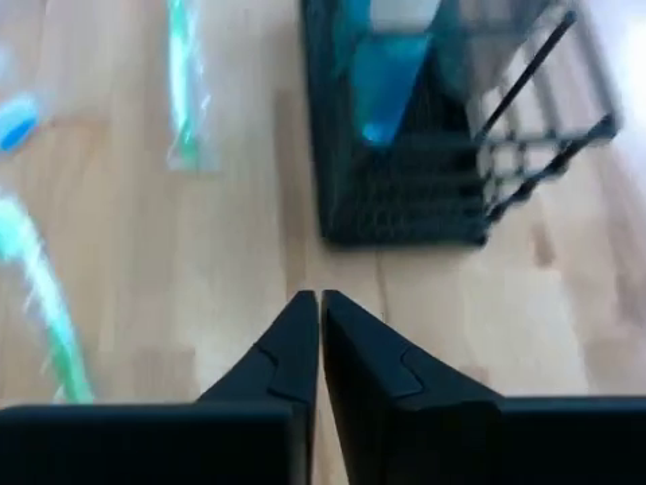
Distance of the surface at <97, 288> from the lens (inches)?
8
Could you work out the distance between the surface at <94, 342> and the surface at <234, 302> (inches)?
3
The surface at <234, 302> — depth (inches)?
8
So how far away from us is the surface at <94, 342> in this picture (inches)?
8
